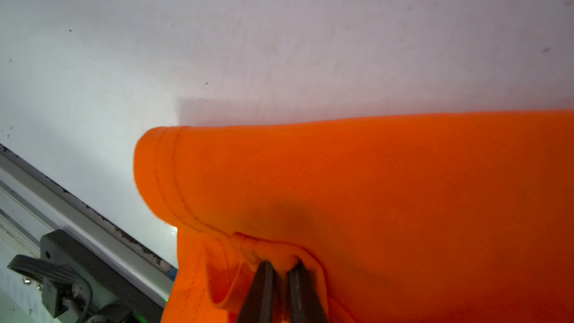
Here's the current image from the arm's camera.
1. Which way is the orange cloth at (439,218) from the fingertips, left or right, and how far?
4.6 cm right
2. Does the hand have to go higher or lower in its camera image to point at the orange cloth?
Up
